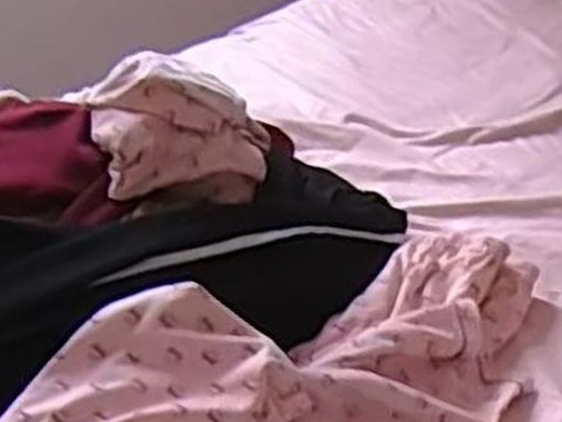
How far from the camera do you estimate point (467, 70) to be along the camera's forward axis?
1.34m

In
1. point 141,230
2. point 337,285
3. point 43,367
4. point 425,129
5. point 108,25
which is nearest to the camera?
point 43,367

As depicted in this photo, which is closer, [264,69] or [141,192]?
[141,192]

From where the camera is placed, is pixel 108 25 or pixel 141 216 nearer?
pixel 141 216

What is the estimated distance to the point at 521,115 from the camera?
1246 millimetres

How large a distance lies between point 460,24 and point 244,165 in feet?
2.32

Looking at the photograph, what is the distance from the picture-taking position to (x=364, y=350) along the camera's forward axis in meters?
0.77

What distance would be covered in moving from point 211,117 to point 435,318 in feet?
0.82

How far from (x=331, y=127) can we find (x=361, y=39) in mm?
270

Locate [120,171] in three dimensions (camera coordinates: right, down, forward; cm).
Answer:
(-13.0, -3.2, 80.1)

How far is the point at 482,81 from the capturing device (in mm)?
1314

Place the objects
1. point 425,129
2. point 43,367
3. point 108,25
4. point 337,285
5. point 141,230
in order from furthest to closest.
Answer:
1. point 108,25
2. point 425,129
3. point 337,285
4. point 141,230
5. point 43,367

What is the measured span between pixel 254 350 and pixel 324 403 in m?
0.07

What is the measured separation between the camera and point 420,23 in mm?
1460

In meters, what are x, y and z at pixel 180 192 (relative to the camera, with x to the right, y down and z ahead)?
(-0.086, -0.015, 0.844)

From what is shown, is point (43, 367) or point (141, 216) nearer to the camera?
point (43, 367)

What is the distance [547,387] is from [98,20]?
4.450ft

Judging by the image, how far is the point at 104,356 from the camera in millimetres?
689

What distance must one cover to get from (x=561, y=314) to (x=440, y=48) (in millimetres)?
574

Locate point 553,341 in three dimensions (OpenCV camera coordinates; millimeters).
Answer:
(239, 115, 882)

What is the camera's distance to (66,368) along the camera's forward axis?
26.85 inches

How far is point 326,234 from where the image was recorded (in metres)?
0.87

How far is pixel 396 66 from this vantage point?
4.371 ft
